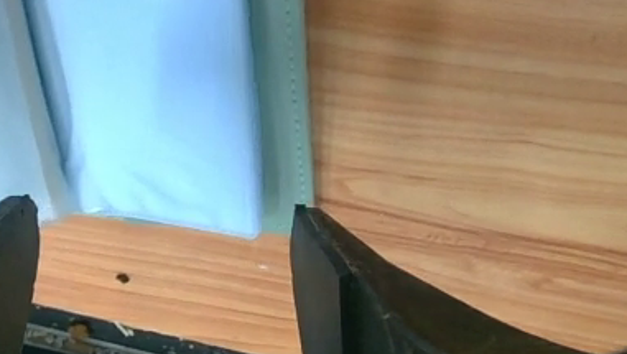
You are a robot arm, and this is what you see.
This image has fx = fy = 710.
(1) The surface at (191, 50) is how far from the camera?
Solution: approx. 17.2 cm
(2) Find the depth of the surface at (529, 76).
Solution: approx. 17.8 cm
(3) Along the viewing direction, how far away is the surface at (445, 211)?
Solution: approx. 20.1 cm
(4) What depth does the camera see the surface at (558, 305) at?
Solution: approx. 21.4 cm
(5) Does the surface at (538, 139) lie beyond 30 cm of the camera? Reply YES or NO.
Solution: NO
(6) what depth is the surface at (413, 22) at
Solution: approx. 17.3 cm
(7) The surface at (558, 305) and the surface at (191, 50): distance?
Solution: approx. 12.5 cm
